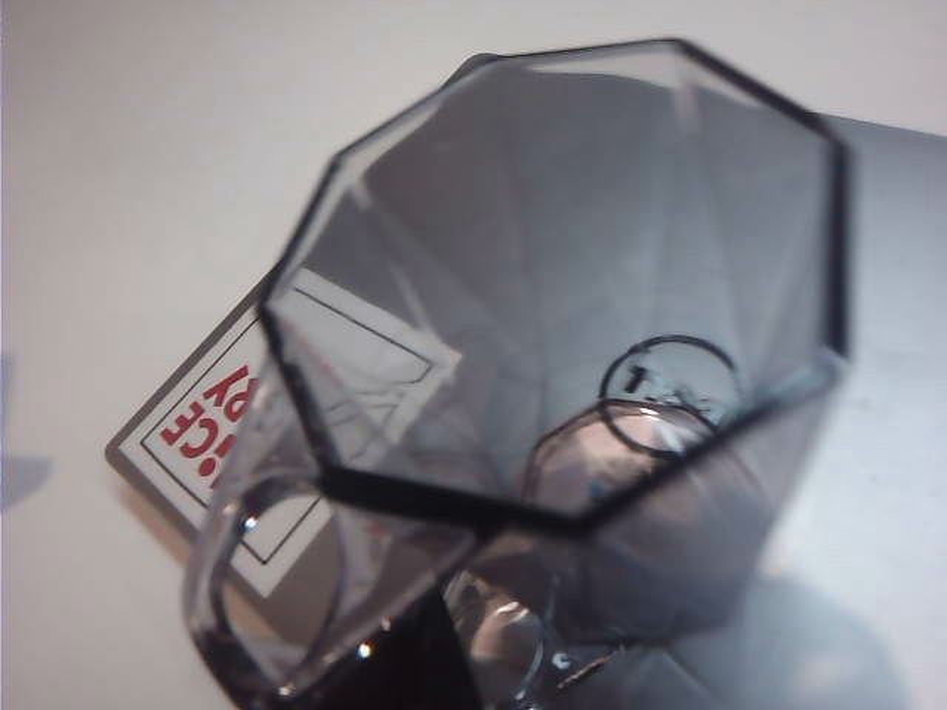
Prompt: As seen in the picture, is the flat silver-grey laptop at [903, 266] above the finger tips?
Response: Yes.

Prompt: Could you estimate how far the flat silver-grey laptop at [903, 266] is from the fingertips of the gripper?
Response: I'd put it at 16.3 cm.

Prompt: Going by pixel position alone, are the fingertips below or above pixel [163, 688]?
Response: The fingertips appear above pixel [163, 688] in the 2D image.

